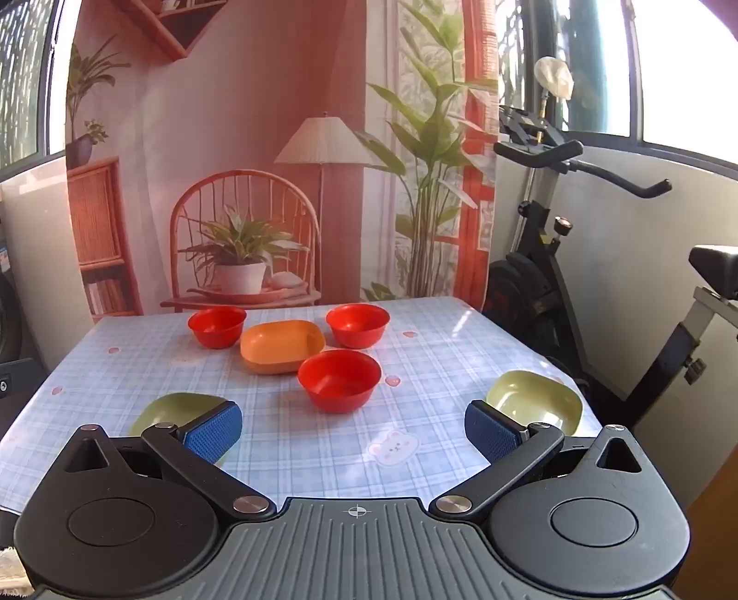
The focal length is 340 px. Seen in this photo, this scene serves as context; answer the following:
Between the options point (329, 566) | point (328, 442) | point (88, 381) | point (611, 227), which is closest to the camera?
point (329, 566)

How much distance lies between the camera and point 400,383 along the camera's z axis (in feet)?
1.760

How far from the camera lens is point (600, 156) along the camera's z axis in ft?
2.760

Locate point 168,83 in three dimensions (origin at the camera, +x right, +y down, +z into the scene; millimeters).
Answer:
(-464, -601, 621)

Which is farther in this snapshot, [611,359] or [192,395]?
[611,359]

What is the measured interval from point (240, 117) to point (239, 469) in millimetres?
766

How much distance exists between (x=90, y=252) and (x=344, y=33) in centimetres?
91.4

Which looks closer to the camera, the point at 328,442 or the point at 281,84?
the point at 328,442

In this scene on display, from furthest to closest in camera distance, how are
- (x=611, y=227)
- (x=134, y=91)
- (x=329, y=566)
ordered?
1. (x=611, y=227)
2. (x=134, y=91)
3. (x=329, y=566)

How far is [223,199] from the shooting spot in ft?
2.601

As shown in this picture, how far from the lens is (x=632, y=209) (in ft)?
2.460

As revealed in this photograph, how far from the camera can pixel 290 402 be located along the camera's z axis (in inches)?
19.38

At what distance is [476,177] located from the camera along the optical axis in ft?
2.833

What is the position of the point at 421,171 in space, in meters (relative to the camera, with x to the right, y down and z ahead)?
(0.182, -0.401, 0.840)

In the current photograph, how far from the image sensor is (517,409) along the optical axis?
461mm

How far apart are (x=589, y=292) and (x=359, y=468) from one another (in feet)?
3.442

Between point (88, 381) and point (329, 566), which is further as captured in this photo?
point (88, 381)

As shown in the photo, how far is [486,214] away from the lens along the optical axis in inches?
35.94

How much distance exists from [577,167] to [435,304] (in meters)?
0.609

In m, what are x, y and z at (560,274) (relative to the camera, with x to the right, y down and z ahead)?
(0.578, -0.133, 0.829)

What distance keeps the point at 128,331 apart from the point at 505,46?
1763 millimetres

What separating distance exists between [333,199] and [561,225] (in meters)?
0.610

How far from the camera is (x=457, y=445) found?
411 millimetres
